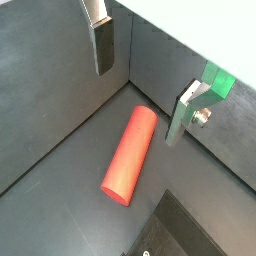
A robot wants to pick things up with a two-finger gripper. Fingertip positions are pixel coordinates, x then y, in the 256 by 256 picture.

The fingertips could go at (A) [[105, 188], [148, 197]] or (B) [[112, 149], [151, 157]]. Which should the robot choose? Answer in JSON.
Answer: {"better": "B", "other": "finger_hits_object"}

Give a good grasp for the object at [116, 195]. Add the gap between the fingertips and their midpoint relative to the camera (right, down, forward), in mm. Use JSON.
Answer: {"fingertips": [[115, 144], [149, 162]], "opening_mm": 74, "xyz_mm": [14, 36, 312]}

